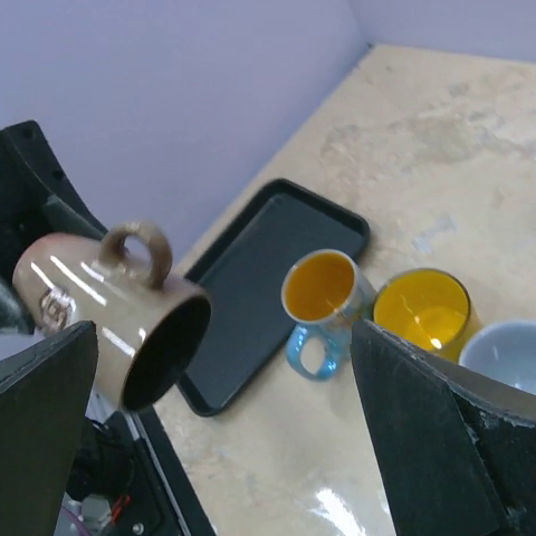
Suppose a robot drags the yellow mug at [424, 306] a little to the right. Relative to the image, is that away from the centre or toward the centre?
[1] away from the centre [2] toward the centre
1

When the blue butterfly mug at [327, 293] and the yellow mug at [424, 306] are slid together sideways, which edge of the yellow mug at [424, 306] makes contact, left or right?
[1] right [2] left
2

